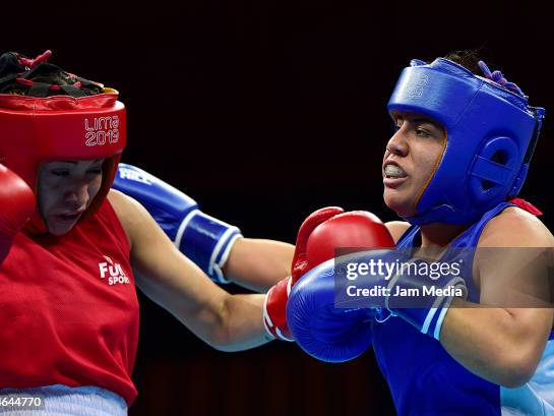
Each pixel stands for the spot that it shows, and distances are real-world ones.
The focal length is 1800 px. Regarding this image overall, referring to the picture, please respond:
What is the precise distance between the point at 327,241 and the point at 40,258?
2.32 feet

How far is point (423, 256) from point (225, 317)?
1044mm

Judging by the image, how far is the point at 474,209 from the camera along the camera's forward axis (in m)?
4.10

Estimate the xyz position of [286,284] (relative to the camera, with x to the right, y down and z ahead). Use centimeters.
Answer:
(2, 20, 483)

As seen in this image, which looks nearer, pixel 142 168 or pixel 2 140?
pixel 2 140

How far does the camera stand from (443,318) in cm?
362

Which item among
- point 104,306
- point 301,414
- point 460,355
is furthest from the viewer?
point 301,414

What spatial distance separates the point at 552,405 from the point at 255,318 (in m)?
1.24

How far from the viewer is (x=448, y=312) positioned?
11.9ft

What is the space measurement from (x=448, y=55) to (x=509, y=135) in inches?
15.9

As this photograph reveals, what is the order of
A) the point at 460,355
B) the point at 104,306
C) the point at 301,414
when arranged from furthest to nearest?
the point at 301,414, the point at 104,306, the point at 460,355

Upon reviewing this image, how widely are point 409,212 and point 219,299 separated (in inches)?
41.9

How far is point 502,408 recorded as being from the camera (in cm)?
396

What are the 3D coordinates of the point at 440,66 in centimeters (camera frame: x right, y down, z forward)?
(38, -33, 416)

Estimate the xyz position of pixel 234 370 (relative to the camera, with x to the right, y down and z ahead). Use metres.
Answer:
(-0.22, 0.83, 9.20)

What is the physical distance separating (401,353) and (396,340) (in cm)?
4

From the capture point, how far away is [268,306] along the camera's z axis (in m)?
4.85

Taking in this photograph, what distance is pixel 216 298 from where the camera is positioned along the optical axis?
5.06 meters

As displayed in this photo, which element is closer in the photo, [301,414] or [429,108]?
[429,108]

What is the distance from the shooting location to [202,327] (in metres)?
5.05

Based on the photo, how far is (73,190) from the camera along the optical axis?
4.23 meters

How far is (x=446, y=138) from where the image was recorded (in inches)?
160

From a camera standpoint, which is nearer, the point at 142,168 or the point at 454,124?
the point at 454,124
